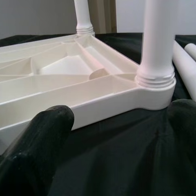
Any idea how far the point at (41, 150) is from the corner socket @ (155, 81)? 5.8 in
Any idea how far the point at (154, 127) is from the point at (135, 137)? 1.0 in
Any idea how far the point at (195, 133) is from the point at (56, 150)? 2.4 in
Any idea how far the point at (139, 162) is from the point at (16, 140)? 4.4 in
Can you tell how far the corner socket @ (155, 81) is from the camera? 7.1 in
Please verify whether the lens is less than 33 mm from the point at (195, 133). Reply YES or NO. NO
